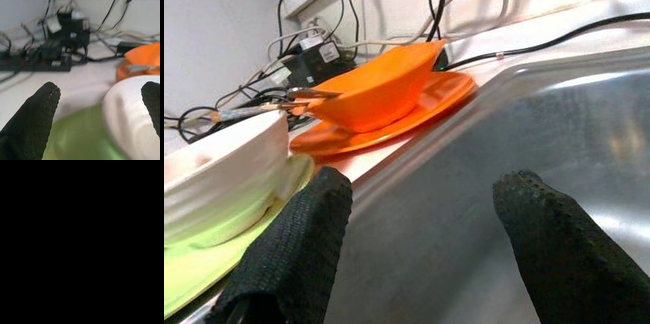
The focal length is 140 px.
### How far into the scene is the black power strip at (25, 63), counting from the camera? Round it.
approx. 0.38 metres

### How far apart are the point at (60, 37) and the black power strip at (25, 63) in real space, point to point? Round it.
approx. 0.19 metres

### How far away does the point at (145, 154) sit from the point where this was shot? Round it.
approx. 0.17 metres

